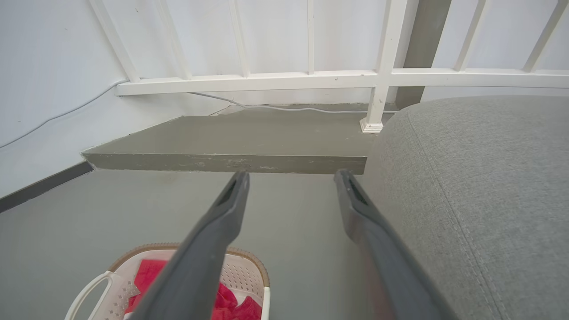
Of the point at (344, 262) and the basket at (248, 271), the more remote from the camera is the point at (344, 262).
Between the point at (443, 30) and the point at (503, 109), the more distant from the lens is the point at (443, 30).
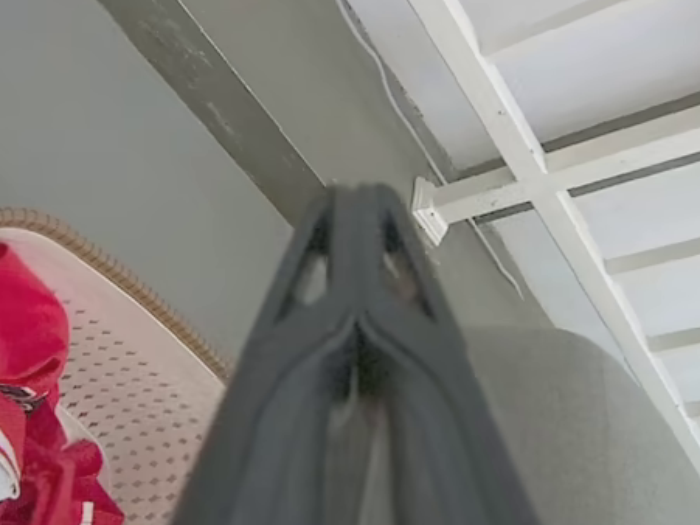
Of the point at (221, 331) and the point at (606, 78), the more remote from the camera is the point at (606, 78).
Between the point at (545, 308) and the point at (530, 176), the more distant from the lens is the point at (545, 308).
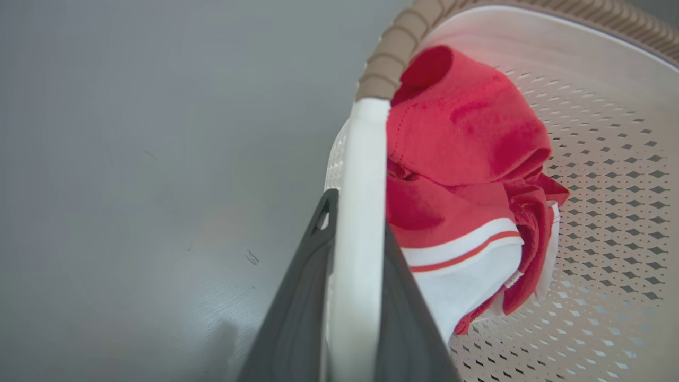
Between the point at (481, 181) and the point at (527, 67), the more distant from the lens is the point at (527, 67).
